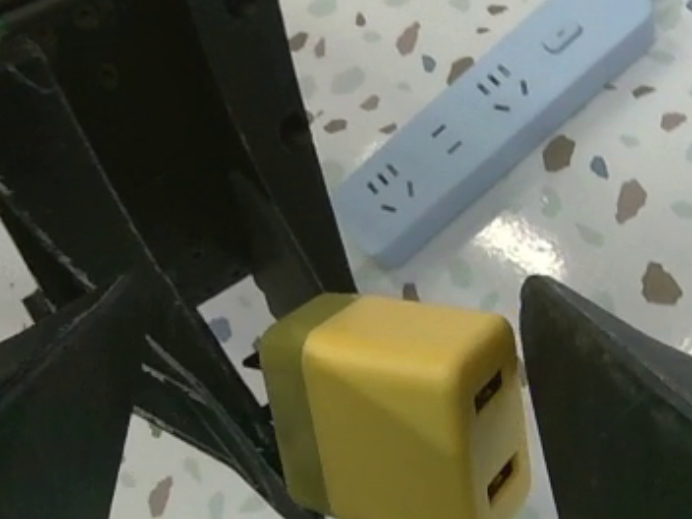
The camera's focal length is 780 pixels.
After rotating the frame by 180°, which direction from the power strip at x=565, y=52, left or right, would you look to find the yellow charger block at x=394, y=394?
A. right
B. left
A.
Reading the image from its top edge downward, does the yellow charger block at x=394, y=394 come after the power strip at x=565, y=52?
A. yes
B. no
A.
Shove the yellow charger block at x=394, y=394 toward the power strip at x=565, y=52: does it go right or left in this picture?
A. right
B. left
A.
